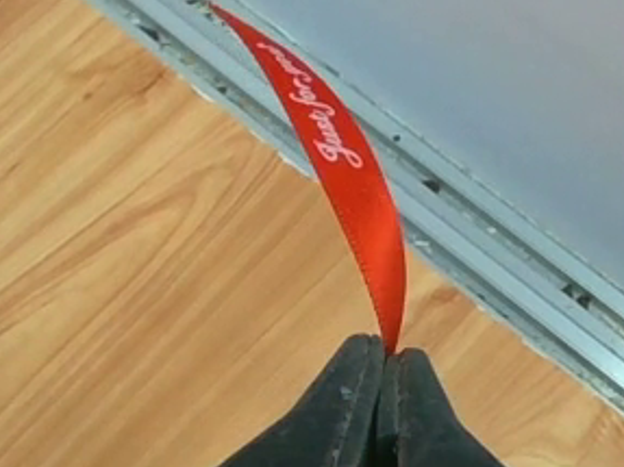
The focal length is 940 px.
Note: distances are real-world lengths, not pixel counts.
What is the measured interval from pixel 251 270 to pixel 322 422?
28.4cm

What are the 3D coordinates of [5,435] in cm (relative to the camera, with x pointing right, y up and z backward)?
(-11.4, -7.7, -36.6)

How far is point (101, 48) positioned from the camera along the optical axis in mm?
442

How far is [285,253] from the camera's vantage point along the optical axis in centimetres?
39.2

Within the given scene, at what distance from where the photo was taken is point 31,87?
17.11 inches

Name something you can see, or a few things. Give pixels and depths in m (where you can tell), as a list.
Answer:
- metal rail (598,320): 0.416 m
- ribbon (346,155)

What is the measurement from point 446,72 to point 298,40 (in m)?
0.112

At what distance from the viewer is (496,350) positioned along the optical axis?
0.366 meters

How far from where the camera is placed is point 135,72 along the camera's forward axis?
435 mm

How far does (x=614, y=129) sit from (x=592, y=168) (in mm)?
32

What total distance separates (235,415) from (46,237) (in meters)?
0.112

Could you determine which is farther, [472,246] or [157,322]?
[472,246]

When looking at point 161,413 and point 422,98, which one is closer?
point 161,413

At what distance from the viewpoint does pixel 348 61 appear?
1.511ft

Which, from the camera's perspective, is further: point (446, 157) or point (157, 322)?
point (446, 157)

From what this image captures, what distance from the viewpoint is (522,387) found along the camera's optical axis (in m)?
0.359

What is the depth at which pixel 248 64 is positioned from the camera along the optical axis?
465mm

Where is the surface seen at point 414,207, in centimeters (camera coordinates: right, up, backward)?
(4.9, 1.2, -43.3)
